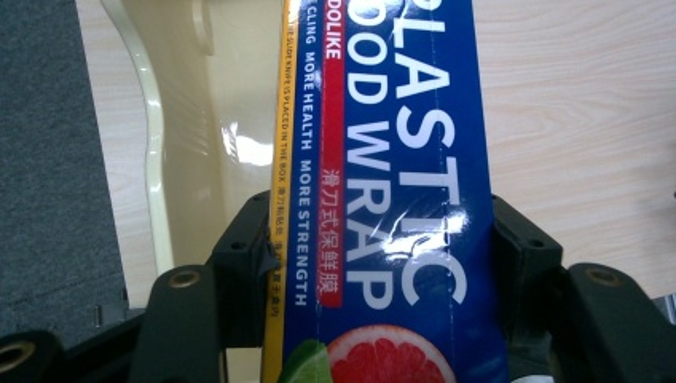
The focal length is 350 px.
Quick one: depth of the spot at pixel (364, 166)? Use inches.
3.5
Quick one: depth of the spot at pixel (420, 146)? Use inches.
3.6
Quick one: depth of the spot at pixel (643, 249)? Use inches.
17.0
